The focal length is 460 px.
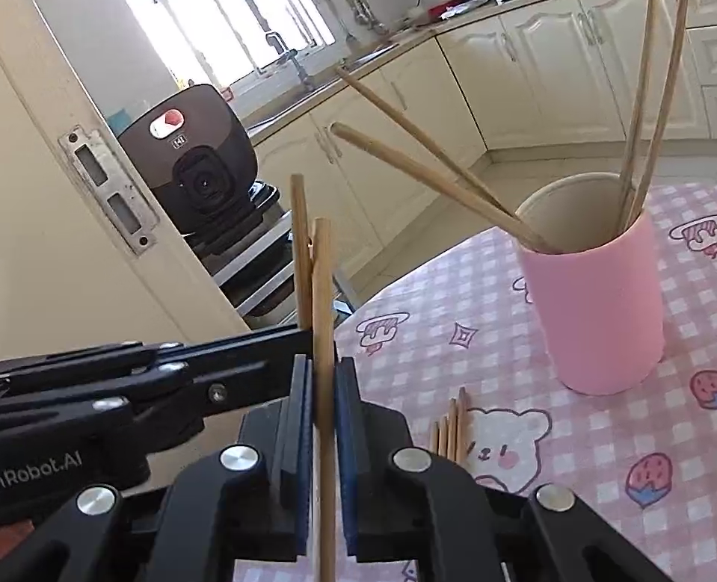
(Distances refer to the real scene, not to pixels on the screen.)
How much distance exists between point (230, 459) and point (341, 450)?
0.071ft

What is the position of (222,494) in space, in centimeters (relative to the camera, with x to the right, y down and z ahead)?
(-2.2, 3.4, 7.0)

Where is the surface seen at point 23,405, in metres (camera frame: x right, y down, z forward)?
(-0.076, 0.028, 0.083)

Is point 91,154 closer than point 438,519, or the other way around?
point 438,519

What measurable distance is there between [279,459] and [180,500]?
0.84 inches

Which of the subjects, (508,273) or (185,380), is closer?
(185,380)

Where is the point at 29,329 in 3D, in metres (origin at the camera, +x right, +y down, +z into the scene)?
(-0.292, 0.040, 0.337)

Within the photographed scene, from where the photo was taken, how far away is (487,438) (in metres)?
0.27

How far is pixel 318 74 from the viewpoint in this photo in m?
2.21

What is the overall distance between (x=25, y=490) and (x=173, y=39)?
2.37 metres

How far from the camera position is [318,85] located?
2.15m

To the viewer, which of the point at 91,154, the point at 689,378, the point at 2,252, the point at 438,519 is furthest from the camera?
the point at 91,154

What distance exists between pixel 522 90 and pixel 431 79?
0.43m

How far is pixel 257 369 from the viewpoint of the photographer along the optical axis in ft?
0.39

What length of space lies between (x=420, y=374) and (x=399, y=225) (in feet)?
5.59

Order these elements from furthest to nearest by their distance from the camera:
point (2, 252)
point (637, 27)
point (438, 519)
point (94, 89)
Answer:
1. point (94, 89)
2. point (637, 27)
3. point (2, 252)
4. point (438, 519)

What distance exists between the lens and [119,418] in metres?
0.08

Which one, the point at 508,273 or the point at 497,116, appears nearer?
the point at 508,273

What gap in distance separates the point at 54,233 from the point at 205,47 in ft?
6.80

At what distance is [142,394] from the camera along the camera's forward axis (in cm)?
9.7

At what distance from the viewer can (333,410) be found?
0.376ft

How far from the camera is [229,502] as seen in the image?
0.230ft

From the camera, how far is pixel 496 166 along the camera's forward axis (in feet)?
7.36
